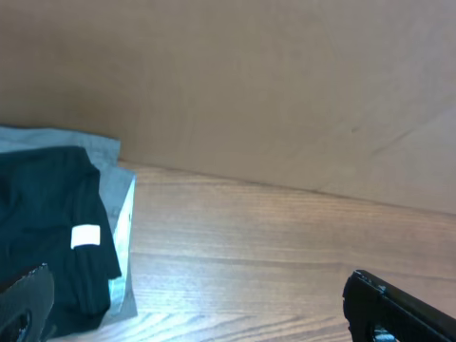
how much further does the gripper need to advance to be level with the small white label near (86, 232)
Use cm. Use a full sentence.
Ignoring sideways offset, the small white label near (86, 232) is ahead of the fingertips along the gripper's axis by 24.0 cm.
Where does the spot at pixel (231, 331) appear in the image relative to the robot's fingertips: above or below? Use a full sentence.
The spot at pixel (231, 331) appears below the robot's fingertips in the image.
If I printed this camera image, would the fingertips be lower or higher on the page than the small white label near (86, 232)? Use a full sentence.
The fingertips are lower in the camera image.
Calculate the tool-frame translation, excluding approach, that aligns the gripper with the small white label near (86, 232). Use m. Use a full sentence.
To center the small white label near (86, 232) on the tool axis, the gripper moves 0.142 m to the left and 0.165 m down.
